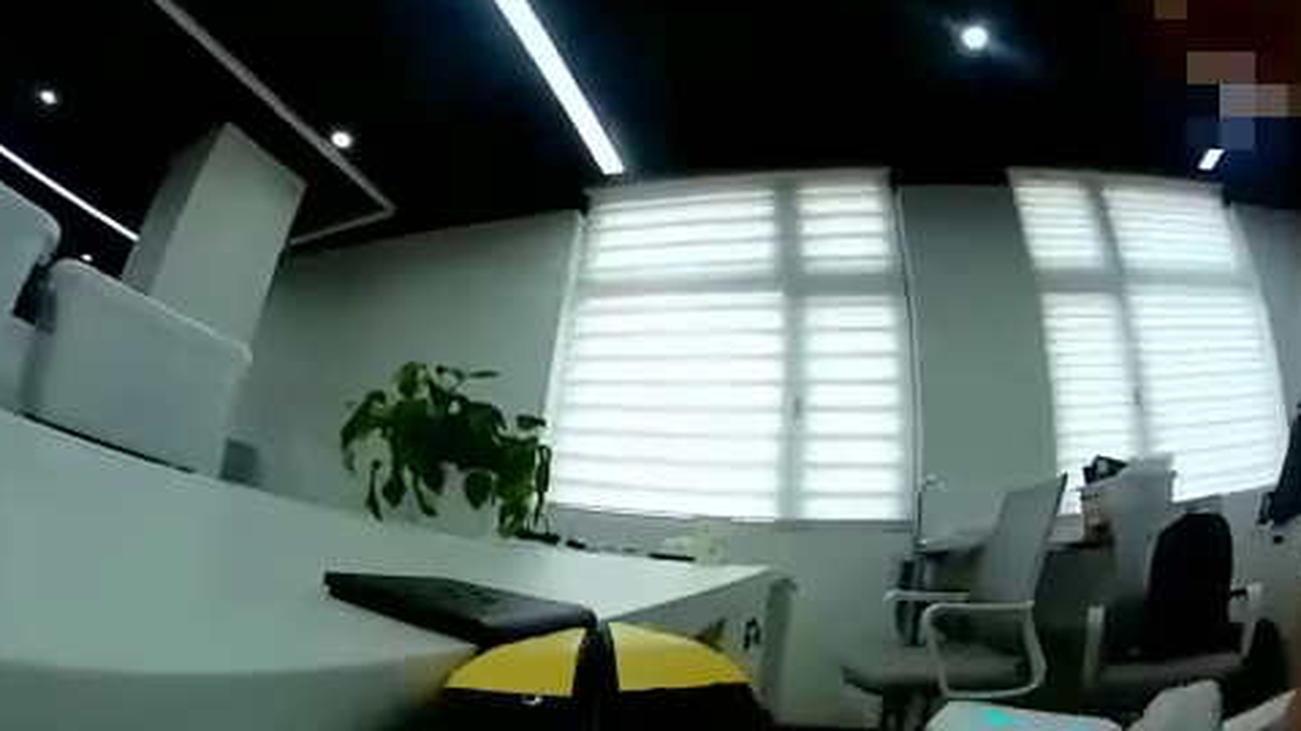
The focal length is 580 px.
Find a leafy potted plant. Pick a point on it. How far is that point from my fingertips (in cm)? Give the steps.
Where the fingertips would meet: at (586, 570), depth ≈ 12.4 cm
Leafy potted plant: at (438, 449), depth ≈ 101.5 cm
Ahead = object depth − fingertip depth = 101.5 − 12.4 = 89.1 cm
Right of the fingertips ≈ -28.8 cm
Down from the fingertips ≈ 13.5 cm
Straight-line distance = √(ahead² + right² + down²) = √(89.1² + (-28.8)² + 13.5²) = 94.6 cm
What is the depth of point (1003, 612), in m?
0.97
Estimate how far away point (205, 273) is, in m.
2.50
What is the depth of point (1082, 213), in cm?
213.3
